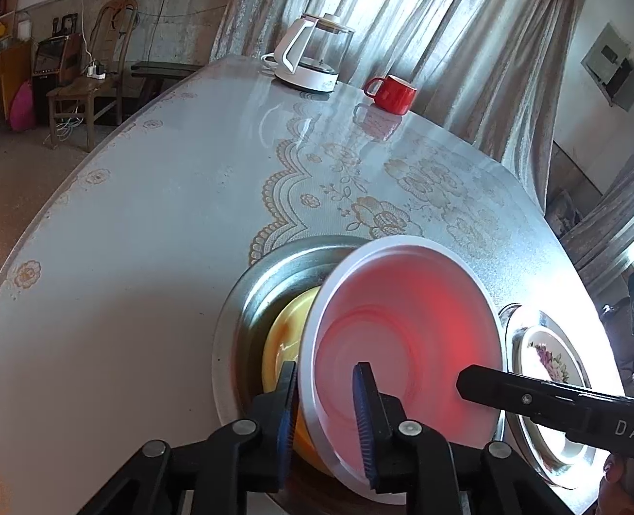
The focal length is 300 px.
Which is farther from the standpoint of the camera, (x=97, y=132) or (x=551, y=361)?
(x=97, y=132)

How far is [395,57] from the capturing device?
1466 mm

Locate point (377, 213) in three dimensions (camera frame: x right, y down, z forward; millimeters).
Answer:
(67, -49, 326)

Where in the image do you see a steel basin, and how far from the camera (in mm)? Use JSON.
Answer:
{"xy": [239, 322], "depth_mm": 128}

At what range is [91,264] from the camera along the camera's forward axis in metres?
0.170

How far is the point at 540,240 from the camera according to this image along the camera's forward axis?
21.35 inches

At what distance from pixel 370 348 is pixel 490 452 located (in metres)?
0.101

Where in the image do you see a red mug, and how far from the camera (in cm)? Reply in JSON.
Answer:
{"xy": [392, 93], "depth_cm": 62.7}

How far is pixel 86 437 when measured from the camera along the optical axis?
102mm

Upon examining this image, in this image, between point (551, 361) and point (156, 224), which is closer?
point (156, 224)

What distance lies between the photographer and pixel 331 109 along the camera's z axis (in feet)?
1.717

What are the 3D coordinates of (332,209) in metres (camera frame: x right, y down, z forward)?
(0.015, -0.048, 0.300)

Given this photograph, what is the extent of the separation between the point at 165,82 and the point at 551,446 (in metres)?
2.159

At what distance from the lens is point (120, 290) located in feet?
0.550

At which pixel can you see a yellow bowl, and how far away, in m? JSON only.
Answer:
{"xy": [282, 337], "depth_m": 0.141}

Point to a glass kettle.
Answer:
(312,59)

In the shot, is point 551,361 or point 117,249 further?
point 551,361

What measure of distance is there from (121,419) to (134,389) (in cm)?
2.0

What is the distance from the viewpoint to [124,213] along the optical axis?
0.208 metres

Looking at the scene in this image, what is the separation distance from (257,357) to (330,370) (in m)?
0.039

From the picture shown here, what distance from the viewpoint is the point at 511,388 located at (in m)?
0.107
